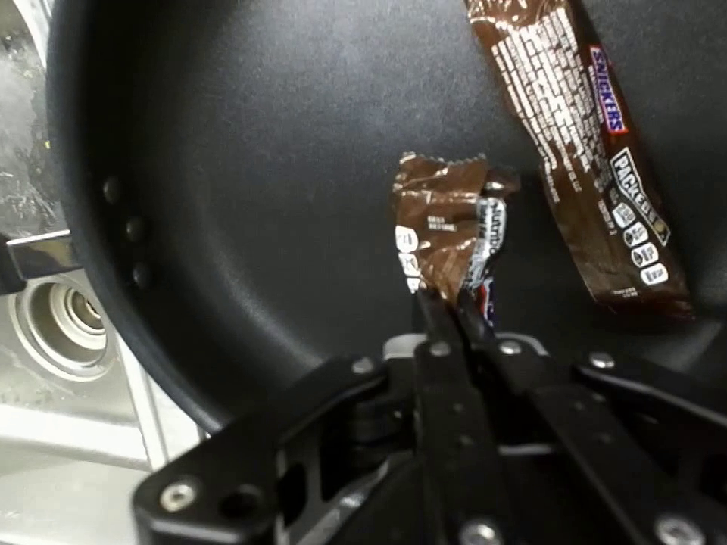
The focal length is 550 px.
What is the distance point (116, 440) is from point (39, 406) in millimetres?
109

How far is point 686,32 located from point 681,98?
2.2 cm

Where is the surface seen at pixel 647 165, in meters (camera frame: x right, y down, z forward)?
(0.103, -0.039, 0.205)

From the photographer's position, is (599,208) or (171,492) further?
(599,208)

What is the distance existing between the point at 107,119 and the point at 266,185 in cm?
7.0

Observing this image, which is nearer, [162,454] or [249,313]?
[249,313]

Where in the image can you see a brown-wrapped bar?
[441,219]

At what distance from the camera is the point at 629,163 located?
199 mm

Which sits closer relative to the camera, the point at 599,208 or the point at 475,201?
the point at 475,201

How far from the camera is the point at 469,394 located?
0.102 m

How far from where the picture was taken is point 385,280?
25.5 cm

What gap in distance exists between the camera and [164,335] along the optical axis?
0.242m

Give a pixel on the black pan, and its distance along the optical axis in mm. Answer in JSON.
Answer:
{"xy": [278, 190], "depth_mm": 248}

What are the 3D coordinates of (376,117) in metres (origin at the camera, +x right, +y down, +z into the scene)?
(0.005, -0.064, 0.227)

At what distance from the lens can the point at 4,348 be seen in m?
0.542

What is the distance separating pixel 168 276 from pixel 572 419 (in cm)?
20.1

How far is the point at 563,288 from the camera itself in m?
0.235

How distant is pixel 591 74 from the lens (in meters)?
0.183

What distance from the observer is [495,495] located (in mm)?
76
